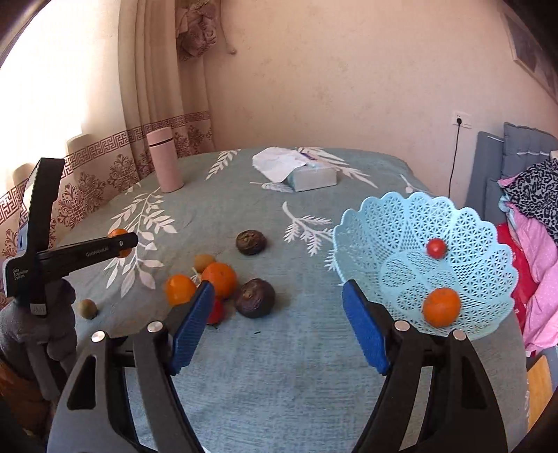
**How far does the camera sit from the spot at (387, 267)?
[a] 11.5 centimetres
[b] 22.8 centimetres**
b

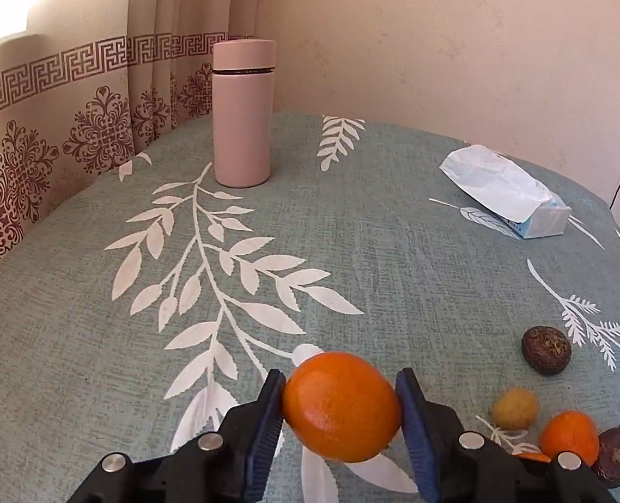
**How far does the camera sit from the spot at (149, 398)?
[a] 3.5 centimetres
[b] 1.6 centimetres
[c] 7.4 centimetres
[d] 15.6 centimetres**
d

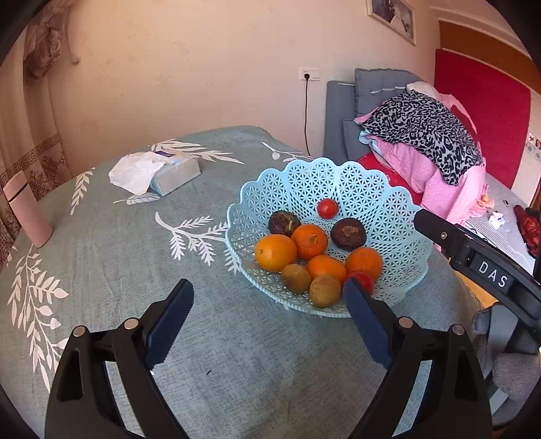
**How far does the camera sit from the spot at (312, 326)?
[a] 31.0 centimetres
[b] 17.0 centimetres**
b

